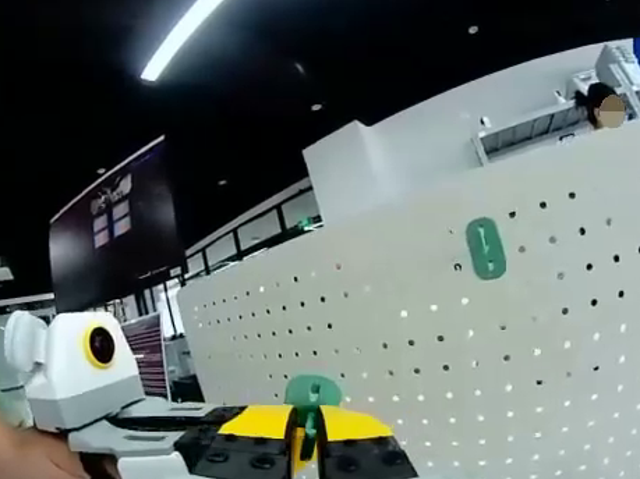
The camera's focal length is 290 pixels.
Seen from the camera, which is farther off, the point at (x=438, y=107) or the point at (x=333, y=27)?
Answer:
The point at (x=438, y=107)
what's the real distance the point at (x=205, y=472) to the point at (x=333, y=27)
Answer in mm.
Answer:
2480 millimetres
Does the point at (x=205, y=472) lie beyond 110 millimetres of the camera? Write 1 for yes and 0 for no.
Answer:
0
